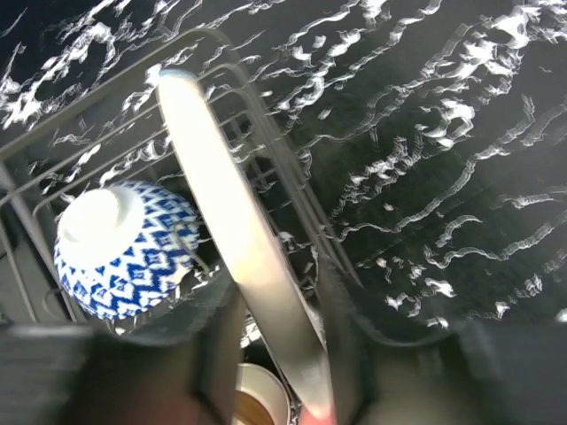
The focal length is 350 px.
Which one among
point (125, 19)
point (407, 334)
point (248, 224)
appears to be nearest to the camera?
point (407, 334)

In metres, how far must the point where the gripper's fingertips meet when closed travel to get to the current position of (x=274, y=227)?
0.171

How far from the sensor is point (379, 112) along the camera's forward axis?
30.7 centimetres

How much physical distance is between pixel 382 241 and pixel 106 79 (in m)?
0.322

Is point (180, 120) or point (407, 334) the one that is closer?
point (407, 334)

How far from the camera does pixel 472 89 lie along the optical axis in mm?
295

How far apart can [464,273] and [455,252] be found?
18 mm

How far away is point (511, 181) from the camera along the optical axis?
11.27 inches

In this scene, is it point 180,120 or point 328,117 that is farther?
point 328,117

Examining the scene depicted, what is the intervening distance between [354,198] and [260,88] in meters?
0.137

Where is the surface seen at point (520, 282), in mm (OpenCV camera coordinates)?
(192, 55, 282)

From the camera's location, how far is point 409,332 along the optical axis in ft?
0.220

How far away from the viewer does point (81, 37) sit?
1.199ft

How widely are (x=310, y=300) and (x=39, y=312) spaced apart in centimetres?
28.5

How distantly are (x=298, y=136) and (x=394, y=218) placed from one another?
4.47 inches

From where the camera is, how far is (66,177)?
0.362 metres

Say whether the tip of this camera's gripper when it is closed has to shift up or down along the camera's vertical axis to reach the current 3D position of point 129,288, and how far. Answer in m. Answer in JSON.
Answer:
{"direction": "down", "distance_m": 0.031}

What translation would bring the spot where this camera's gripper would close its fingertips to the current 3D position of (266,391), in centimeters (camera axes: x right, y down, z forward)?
(-1.4, 11.2, 10.9)

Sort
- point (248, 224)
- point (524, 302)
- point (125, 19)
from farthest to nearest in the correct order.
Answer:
point (125, 19) > point (524, 302) > point (248, 224)

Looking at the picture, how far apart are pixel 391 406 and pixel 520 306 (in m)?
0.286

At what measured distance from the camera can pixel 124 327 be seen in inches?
13.48

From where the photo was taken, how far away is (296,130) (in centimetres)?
32.0

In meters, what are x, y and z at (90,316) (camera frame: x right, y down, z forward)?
(-0.201, 0.103, 0.352)

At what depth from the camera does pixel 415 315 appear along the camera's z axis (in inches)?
11.62

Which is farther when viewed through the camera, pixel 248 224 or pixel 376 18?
pixel 376 18

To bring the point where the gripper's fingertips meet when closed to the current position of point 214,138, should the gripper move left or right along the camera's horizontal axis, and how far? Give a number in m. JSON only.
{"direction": "left", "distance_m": 0.024}

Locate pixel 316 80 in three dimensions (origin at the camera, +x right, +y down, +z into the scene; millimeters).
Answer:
(27, -125, 319)
